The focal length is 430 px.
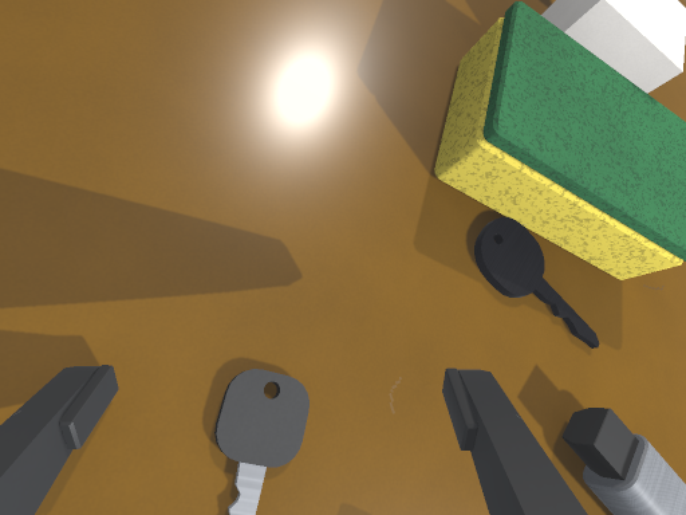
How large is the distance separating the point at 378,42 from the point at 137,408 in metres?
0.139

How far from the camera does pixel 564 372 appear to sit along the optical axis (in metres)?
0.146

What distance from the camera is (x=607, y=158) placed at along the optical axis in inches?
5.45

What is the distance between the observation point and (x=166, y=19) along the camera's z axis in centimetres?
12.4

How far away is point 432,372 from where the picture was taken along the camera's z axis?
0.126 m

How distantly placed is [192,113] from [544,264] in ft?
0.408

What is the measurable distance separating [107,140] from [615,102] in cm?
16.1

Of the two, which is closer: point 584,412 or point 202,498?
point 202,498

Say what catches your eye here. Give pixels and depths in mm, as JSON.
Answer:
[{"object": "plug", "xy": [623, 466], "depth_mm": 125}, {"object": "block", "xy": [627, 35], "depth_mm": 154}, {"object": "key", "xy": [260, 429], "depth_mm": 100}, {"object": "sponge", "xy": [567, 148], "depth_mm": 131}]

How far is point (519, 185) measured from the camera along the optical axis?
13.8 cm

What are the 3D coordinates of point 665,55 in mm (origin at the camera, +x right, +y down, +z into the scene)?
(115, -72, 155)

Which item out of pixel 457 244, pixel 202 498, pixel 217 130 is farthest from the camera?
pixel 457 244

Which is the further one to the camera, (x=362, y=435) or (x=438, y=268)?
(x=438, y=268)

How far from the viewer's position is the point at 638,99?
6.20 inches

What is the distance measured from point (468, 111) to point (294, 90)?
0.185 feet

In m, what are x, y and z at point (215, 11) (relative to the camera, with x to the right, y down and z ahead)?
(-0.039, -0.075, 0.132)

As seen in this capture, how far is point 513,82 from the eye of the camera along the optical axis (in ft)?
0.427

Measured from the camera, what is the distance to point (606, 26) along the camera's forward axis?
155 mm
